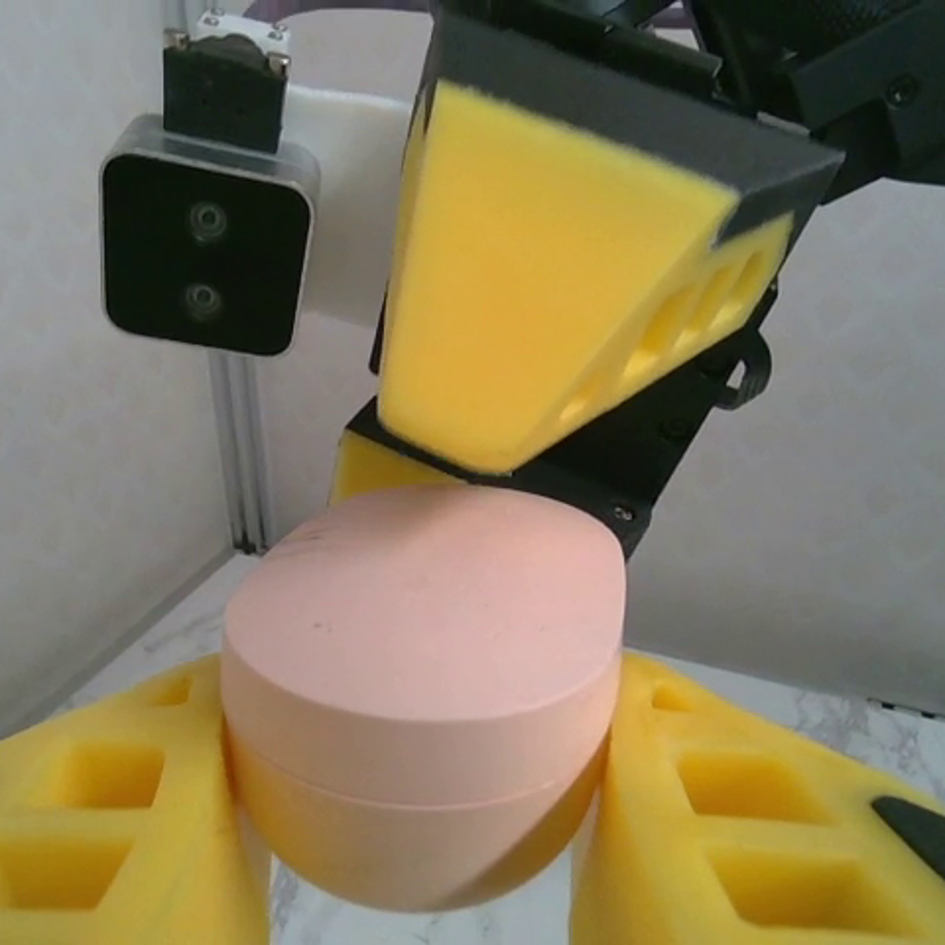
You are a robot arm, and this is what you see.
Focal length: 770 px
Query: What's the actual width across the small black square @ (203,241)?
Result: 1.6 in.
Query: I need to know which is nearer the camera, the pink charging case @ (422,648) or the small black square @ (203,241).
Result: The pink charging case.
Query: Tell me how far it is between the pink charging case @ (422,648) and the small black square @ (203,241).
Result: 4.5 in.
